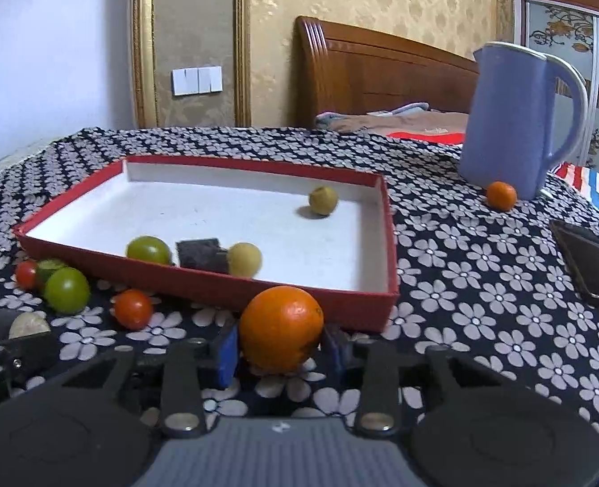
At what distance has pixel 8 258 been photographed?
240 mm

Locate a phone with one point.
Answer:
(593, 266)

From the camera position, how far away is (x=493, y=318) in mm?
211

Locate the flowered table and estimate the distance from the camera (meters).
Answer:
(491, 320), 0.211 meters

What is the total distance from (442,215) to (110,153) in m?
0.57

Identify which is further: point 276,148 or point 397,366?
point 276,148

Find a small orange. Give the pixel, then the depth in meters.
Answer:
(501, 196), 0.372 meters

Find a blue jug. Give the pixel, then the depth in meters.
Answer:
(517, 123), 0.387 meters

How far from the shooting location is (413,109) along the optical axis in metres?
1.47

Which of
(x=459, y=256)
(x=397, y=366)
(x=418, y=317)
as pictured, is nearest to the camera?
(x=397, y=366)

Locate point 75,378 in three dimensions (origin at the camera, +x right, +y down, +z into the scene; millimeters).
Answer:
(-55, 34, 64)

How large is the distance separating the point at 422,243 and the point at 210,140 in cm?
43.9

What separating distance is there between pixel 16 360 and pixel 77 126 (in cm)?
107.8

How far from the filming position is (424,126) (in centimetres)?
125.7

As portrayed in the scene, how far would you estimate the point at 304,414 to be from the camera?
14.4 centimetres

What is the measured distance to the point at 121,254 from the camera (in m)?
0.26

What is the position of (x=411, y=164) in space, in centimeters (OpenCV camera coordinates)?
(18.5, -13.0, 51.5)

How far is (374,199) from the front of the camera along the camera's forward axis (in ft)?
1.13

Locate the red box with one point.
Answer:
(388, 248)

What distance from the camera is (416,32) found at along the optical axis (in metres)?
1.50

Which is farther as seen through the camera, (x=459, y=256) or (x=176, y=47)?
(x=176, y=47)

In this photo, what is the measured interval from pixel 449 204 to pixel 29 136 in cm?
116.8
